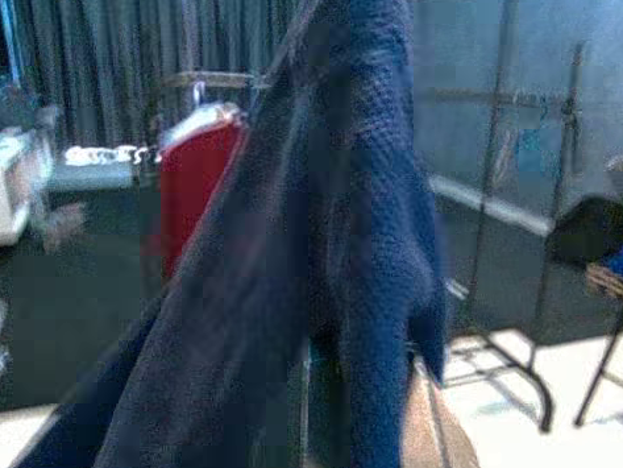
<question>Tell me the distance between the camera and the spot at pixel column 331, row 45. (Unit: mm)</question>
<answer>90 mm</answer>
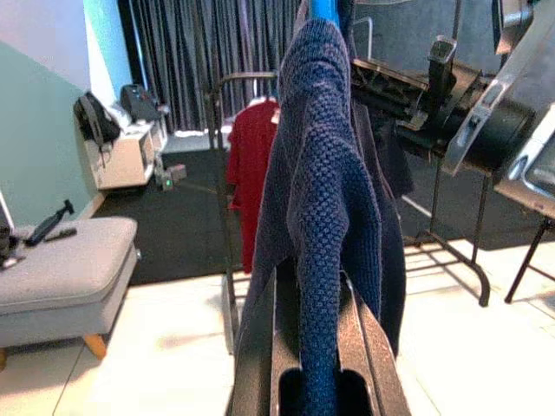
<question>Tell me the distance between the camera and the spot at pixel column 360, row 349. (Unit: mm)</question>
<answer>66 mm</answer>
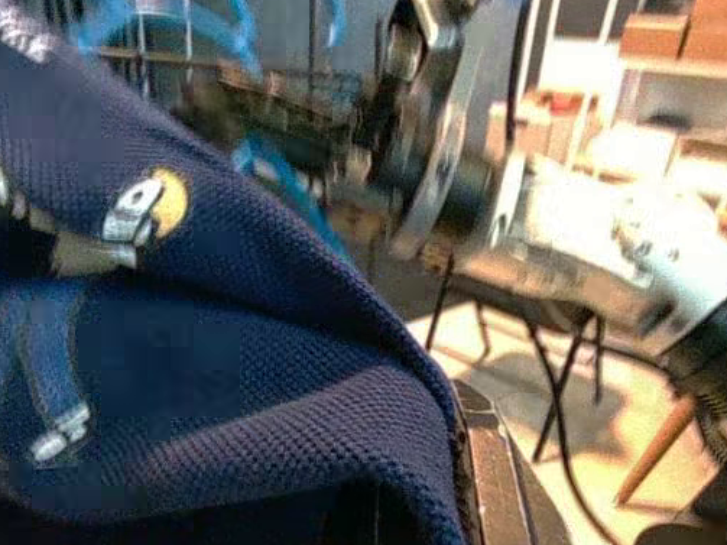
<question>Tell me the distance between the camera and the spot at pixel column 324, row 263. (Unit: mm)</question>
<answer>86 mm</answer>
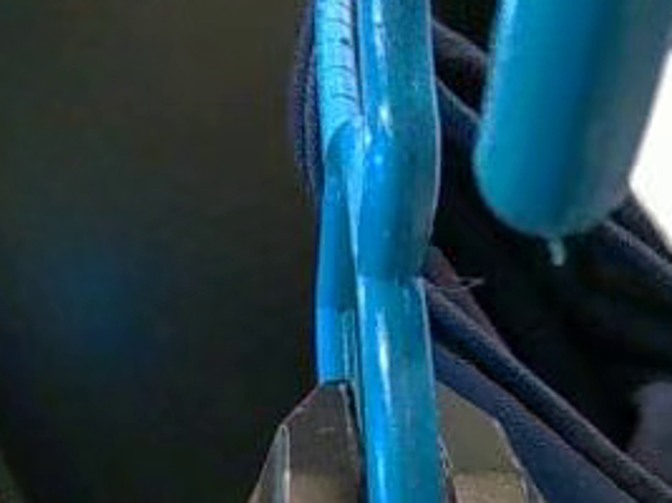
<question>Tell me the distance between the camera and the spot at pixel column 572, row 23. (Unit: mm)</question>
<answer>63 mm</answer>
